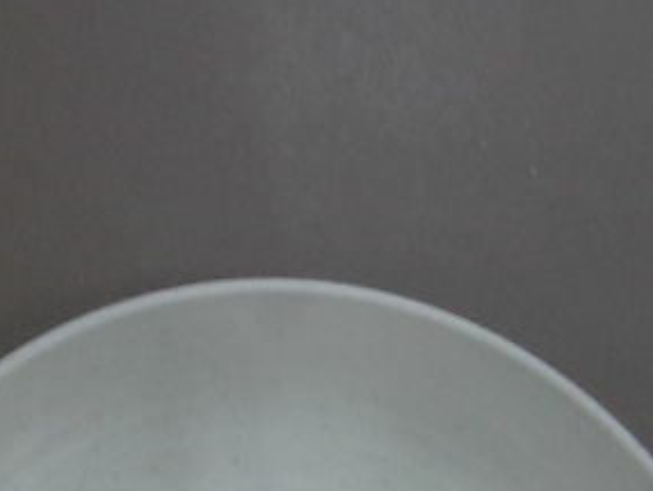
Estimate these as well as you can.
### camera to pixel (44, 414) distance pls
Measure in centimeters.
21.9 centimeters.

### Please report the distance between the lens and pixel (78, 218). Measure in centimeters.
25.7 centimeters.

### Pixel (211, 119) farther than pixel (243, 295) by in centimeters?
4.9 centimeters.

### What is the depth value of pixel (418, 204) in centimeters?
27.7 centimeters.

